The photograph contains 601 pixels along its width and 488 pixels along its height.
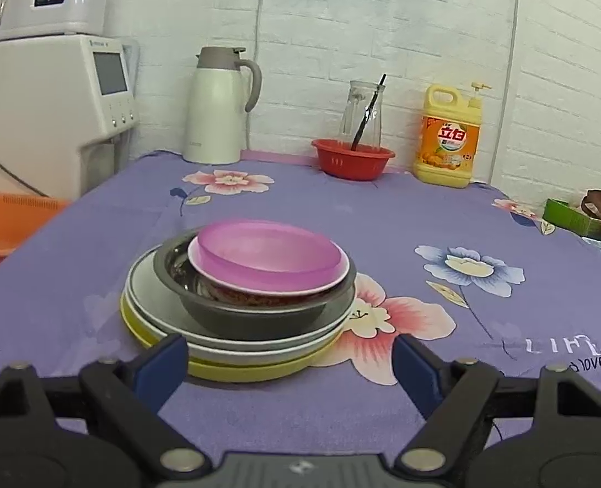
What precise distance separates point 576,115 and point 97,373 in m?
1.335

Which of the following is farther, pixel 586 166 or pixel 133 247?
pixel 586 166

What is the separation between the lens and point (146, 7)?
837 mm

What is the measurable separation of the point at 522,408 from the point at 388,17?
1.014 meters

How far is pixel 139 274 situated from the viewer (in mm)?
302

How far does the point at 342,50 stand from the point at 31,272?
2.765 ft

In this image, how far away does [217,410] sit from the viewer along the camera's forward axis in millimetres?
233

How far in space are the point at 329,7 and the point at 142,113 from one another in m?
0.529

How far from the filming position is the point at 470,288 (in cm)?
42.8

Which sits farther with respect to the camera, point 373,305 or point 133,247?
point 133,247

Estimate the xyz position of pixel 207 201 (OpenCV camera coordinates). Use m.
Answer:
(-0.140, -0.064, 0.606)

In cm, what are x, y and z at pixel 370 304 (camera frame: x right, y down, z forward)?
(6.5, 5.6, 37.7)

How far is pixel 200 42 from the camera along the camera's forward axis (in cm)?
88.6

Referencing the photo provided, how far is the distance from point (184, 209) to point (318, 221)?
0.191m

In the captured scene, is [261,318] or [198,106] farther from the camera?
[198,106]

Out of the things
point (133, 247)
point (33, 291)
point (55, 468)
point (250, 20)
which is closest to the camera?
point (55, 468)

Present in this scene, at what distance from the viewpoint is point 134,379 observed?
0.101 metres

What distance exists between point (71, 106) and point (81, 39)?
0.137 meters

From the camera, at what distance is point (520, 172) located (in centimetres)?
105.8

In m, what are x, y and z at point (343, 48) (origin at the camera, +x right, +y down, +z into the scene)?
(0.104, -0.475, 0.915)

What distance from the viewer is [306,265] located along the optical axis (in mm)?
308

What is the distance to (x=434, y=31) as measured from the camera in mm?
905

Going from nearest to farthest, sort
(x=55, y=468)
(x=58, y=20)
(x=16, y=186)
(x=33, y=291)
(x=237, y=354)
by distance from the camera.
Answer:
1. (x=55, y=468)
2. (x=237, y=354)
3. (x=33, y=291)
4. (x=58, y=20)
5. (x=16, y=186)
